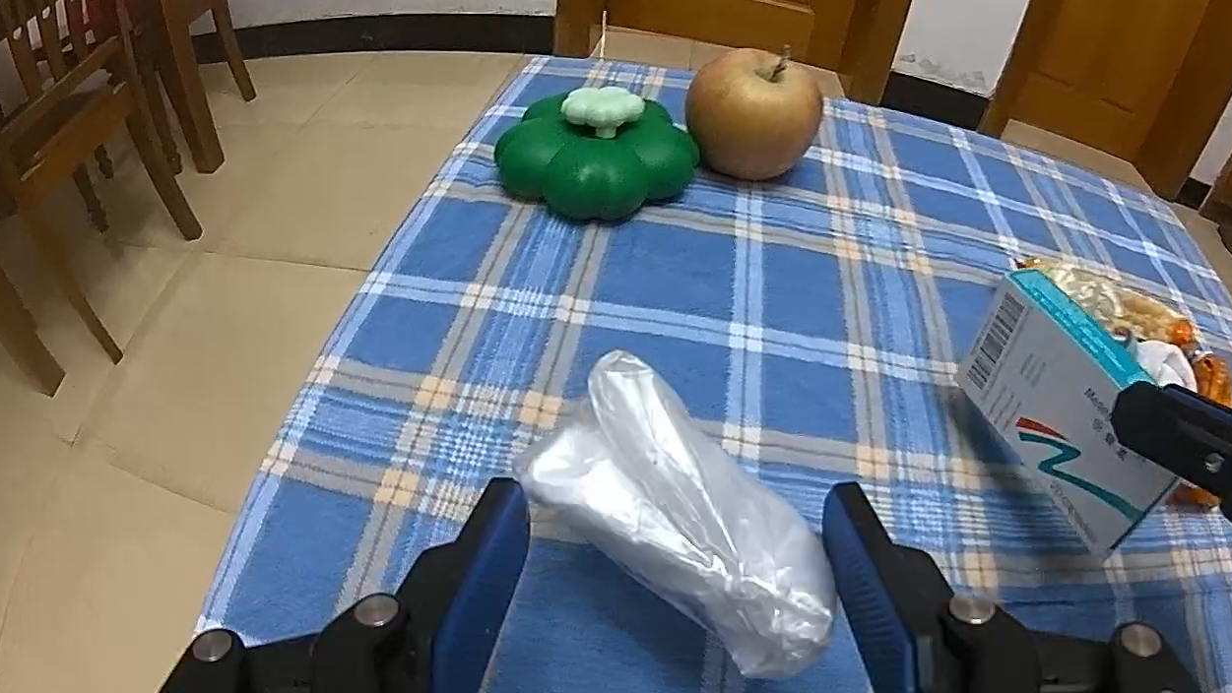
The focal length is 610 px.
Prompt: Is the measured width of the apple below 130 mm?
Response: Yep.

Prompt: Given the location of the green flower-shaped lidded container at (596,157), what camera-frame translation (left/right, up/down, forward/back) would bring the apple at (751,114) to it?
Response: Left 70 mm, then down 25 mm, then back 12 mm.

